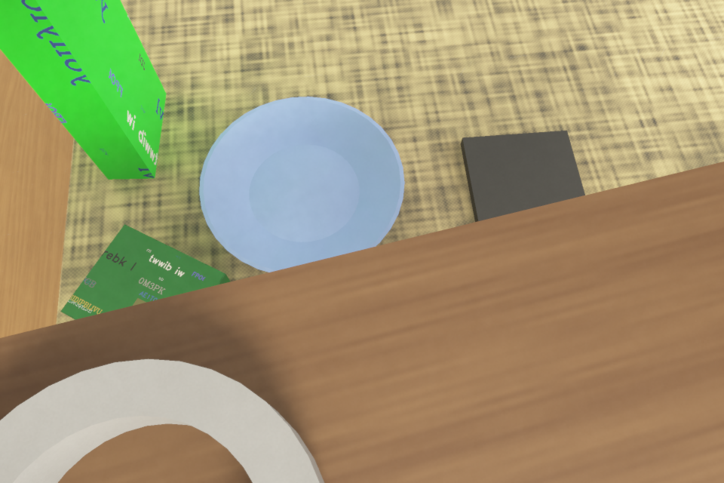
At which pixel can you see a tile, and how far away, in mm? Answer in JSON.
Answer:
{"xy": [519, 172], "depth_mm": 440}

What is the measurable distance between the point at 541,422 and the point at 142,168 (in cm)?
36.1

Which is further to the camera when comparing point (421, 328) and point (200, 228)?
point (200, 228)

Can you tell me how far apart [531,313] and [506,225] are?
1.33 inches

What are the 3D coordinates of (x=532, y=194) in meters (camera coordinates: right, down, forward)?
(0.134, -0.037, 0.432)

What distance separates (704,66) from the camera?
1.631 feet

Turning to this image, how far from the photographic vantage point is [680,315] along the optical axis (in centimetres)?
18.9

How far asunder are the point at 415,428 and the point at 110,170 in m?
0.354

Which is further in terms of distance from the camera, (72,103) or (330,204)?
(330,204)

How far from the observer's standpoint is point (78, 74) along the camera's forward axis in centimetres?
32.9

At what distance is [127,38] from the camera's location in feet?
1.293

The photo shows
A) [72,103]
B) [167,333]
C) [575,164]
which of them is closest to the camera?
[167,333]

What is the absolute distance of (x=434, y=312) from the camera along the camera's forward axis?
18.9cm

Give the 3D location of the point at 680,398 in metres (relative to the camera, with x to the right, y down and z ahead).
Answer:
(0.104, 0.051, 0.178)

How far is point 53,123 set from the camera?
1327 millimetres

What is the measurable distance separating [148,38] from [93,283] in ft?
0.814

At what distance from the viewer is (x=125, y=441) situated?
171 mm

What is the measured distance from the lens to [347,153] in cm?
44.9
